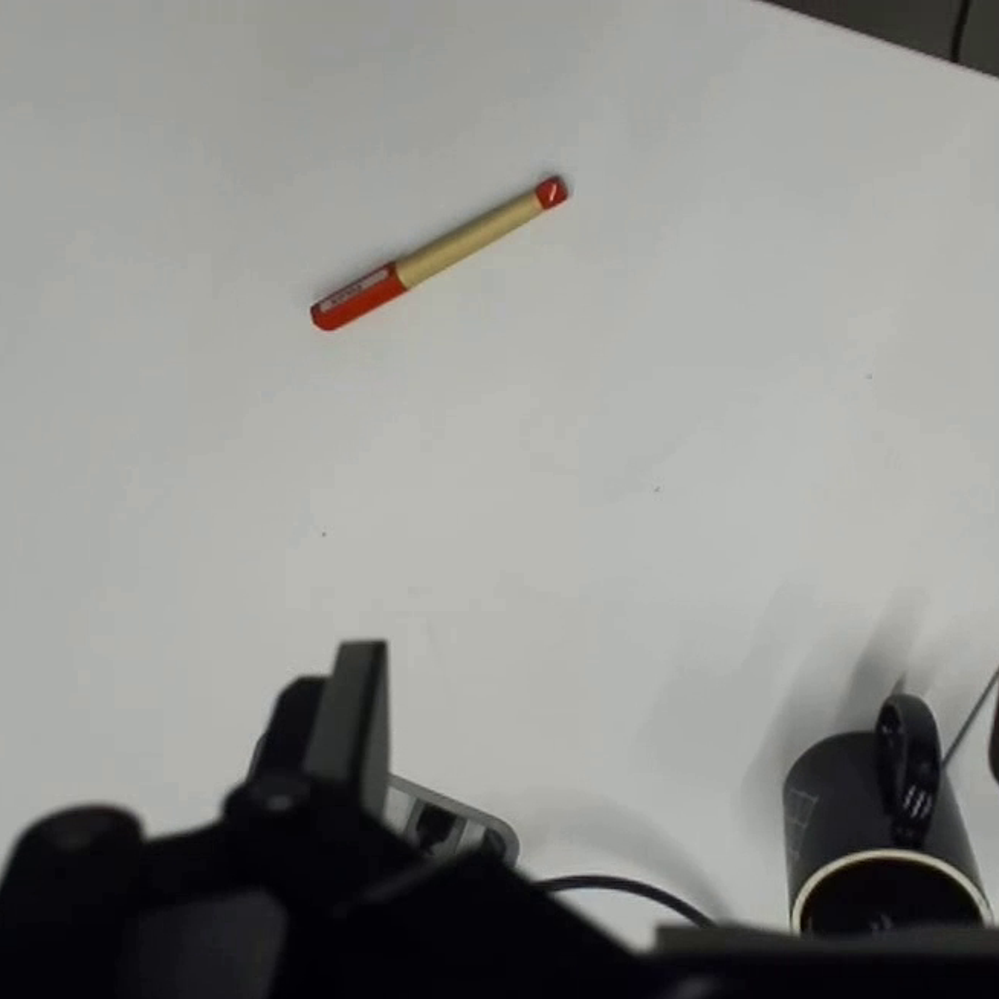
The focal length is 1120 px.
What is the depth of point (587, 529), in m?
0.562
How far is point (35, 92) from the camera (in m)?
0.543
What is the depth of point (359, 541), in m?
0.592
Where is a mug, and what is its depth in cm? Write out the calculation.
Pixel: (879, 842)
Edges: (784, 821), (956, 807)
Size in pixels = √((956 − 784)² + (821 − 807)²) = 173 px
Physical size ≈ 7.8 cm
Distance = focal length × physical size ÷ size in pixels = 1120 × 7.8 ÷ 173 = 50.5 cm
